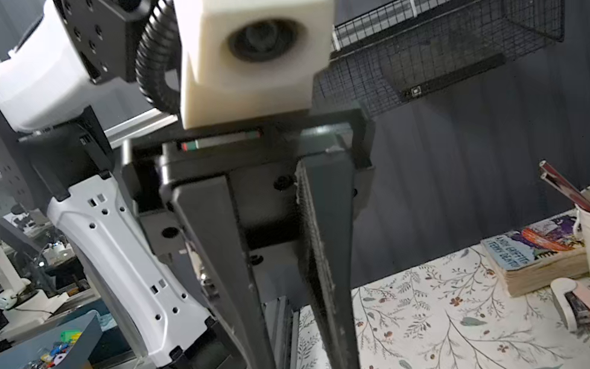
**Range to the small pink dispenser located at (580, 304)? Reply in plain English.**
The estimated depth of the small pink dispenser located at (580, 304) from the camera is 0.43 m.

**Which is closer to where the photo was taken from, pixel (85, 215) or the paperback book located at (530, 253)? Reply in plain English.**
Of the two, pixel (85, 215) and the paperback book located at (530, 253), the one nearest the camera is pixel (85, 215).

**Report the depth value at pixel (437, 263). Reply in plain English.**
Along the camera's viewing axis, pixel (437, 263) is 0.66 m out.

